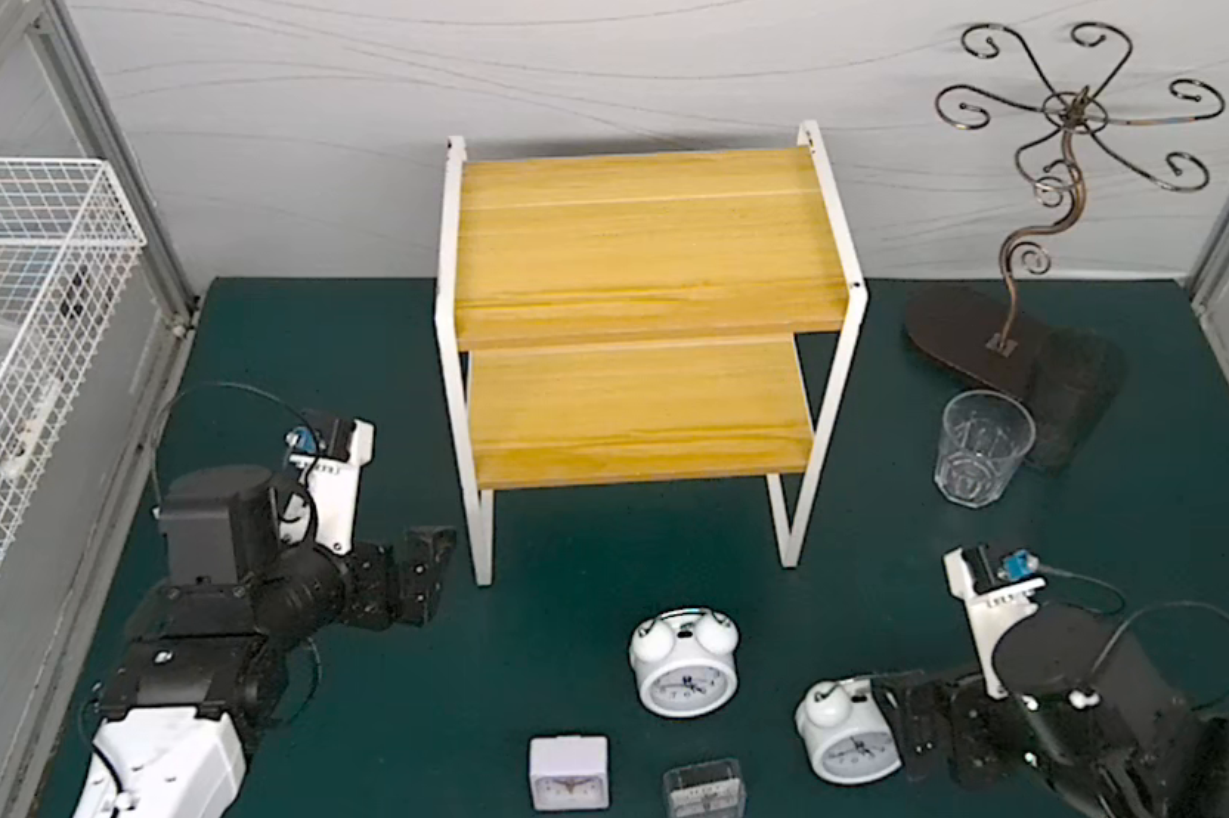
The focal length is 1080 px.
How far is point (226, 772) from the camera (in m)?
0.549
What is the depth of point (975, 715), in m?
0.648
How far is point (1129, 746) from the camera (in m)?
0.531
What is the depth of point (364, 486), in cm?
73.2
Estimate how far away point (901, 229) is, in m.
1.188
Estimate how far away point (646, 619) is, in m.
0.860
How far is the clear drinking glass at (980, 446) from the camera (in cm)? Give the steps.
Physical size ≈ 11.7 cm
Edge pixels: (959, 502), (1002, 389)
Apparent size = sqrt((1002 - 959)^2 + (502 - 389)^2) = 121 px
Distance = focal length * physical size / apparent size = 1080 * 11.7 / 121 = 104.4 cm
